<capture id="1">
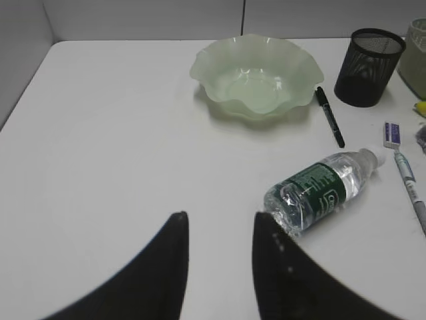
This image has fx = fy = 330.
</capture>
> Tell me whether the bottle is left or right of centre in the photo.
right
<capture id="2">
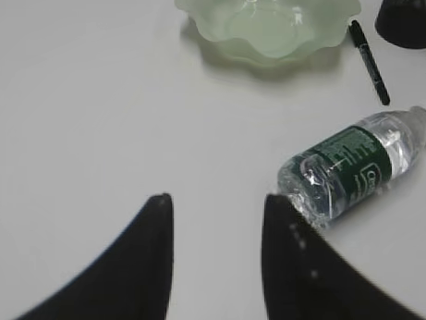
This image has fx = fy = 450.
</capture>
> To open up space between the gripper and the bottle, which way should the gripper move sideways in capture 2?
left
